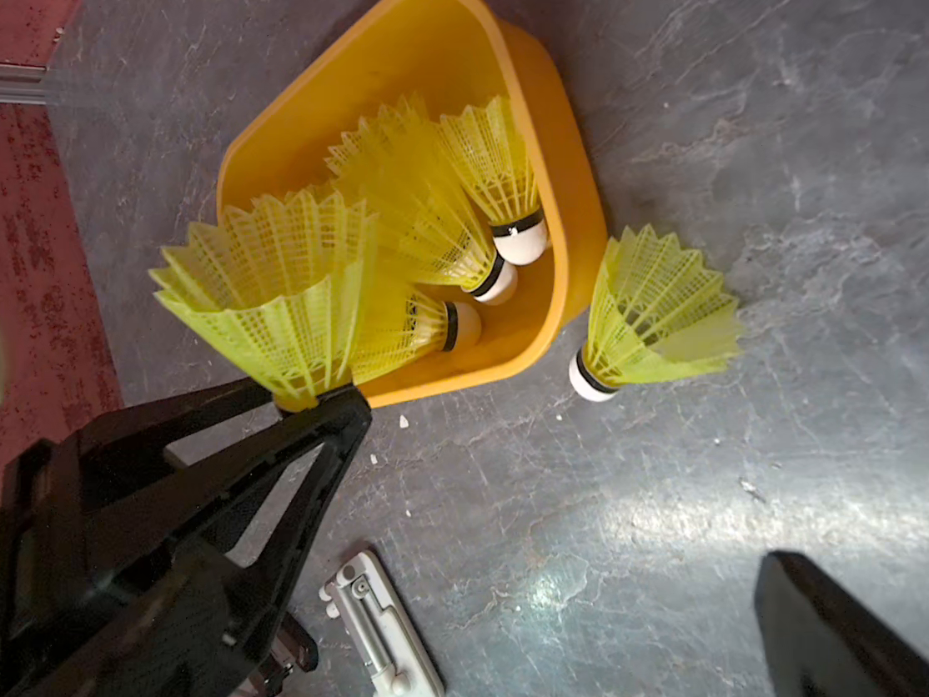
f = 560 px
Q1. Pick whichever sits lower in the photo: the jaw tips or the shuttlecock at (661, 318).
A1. In the photo, the jaw tips appear lower than the shuttlecock at (661, 318).

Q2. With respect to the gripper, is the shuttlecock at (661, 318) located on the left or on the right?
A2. The side of the gripper that the shuttlecock at (661, 318) is on is the right.

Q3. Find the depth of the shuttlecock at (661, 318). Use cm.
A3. The shuttlecock at (661, 318) is at a depth of 22.2 centimetres.

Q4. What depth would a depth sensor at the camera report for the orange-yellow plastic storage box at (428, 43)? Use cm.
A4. The distance between the lens and the orange-yellow plastic storage box at (428, 43) is 27.9 centimetres.

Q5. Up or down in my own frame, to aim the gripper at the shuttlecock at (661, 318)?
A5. For pointing at the shuttlecock at (661, 318), the required vertical shift in the gripper's frame is down.

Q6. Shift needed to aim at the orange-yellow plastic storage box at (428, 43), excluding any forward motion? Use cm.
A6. To center the orange-yellow plastic storage box at (428, 43) on the tool axis, the gripper moves 3.2 centimetres to the left and 5.7 centimetres up.

